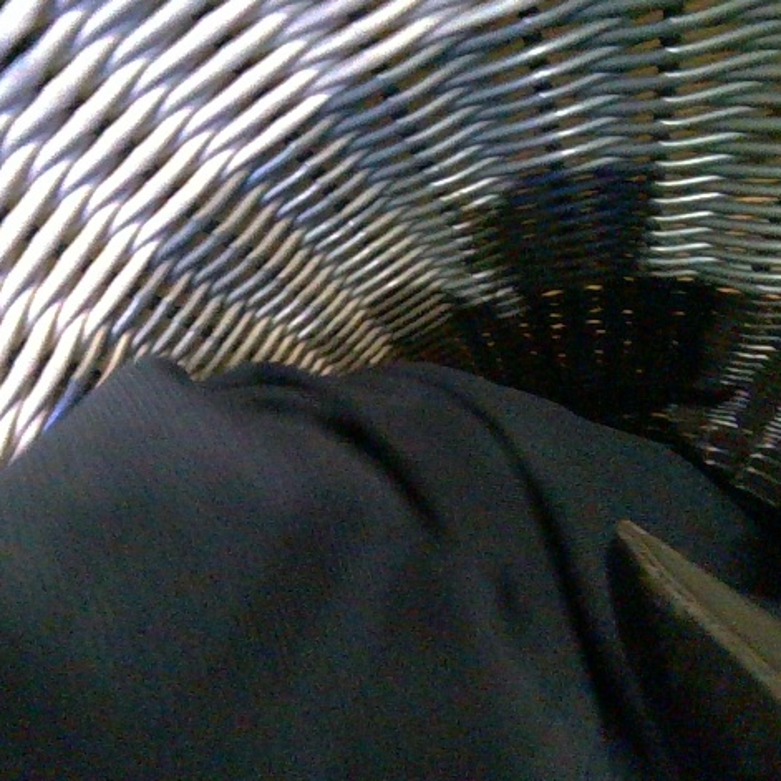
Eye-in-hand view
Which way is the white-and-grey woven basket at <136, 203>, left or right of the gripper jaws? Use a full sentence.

Relative to my fingers, the white-and-grey woven basket at <136, 203> is on my left.

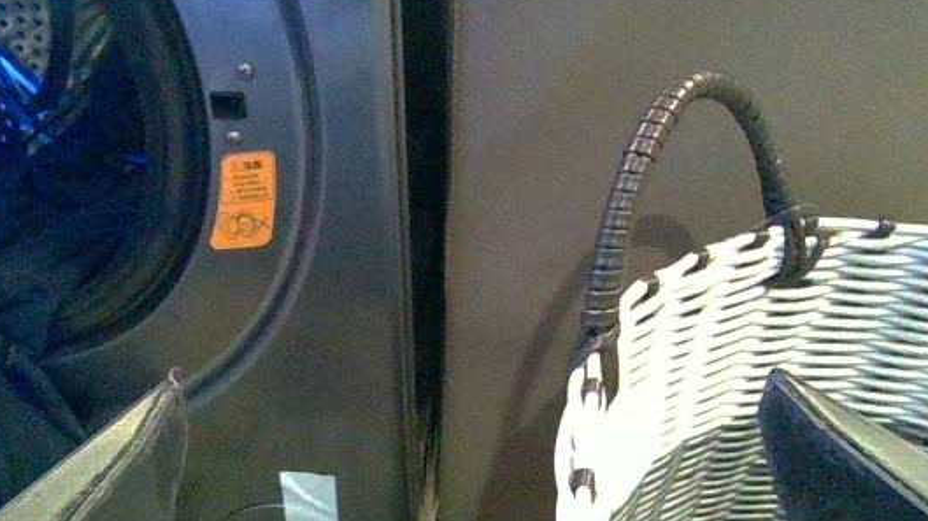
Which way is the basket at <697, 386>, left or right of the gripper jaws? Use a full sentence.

Relative to my fingers, the basket at <697, 386> is on my right.

